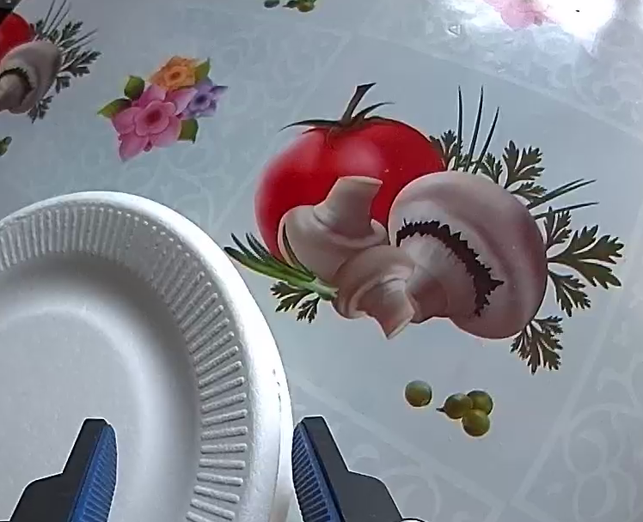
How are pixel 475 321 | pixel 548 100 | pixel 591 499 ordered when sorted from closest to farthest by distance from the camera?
pixel 591 499 < pixel 475 321 < pixel 548 100

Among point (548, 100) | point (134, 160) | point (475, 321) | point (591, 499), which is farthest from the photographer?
point (134, 160)

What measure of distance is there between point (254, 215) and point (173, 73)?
9.0cm

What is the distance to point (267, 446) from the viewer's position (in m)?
0.117

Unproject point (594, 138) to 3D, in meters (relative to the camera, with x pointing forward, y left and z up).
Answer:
(0.165, -0.097, 0.043)

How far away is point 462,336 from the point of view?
5.85 inches

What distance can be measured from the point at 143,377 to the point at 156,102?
0.129 m

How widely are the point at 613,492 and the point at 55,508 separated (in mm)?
138

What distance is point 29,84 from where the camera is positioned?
0.248 m

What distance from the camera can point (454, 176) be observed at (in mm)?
170

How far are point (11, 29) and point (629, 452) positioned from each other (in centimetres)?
35.9

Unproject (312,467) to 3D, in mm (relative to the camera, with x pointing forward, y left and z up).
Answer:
(101, 1, -41)

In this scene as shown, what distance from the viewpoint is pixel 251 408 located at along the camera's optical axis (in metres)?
0.121

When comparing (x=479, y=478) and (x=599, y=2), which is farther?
(x=599, y=2)

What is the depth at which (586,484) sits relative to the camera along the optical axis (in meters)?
0.124

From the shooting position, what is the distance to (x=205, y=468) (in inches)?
4.82

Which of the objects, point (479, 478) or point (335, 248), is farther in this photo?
point (335, 248)

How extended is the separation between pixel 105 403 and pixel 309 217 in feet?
0.287

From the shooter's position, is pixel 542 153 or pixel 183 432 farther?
pixel 542 153

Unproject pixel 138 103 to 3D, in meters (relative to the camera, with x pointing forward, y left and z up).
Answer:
(0.218, 0.078, 0.071)

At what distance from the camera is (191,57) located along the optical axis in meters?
0.222

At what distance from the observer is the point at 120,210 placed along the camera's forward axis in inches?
6.01

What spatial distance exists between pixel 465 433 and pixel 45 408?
127 millimetres
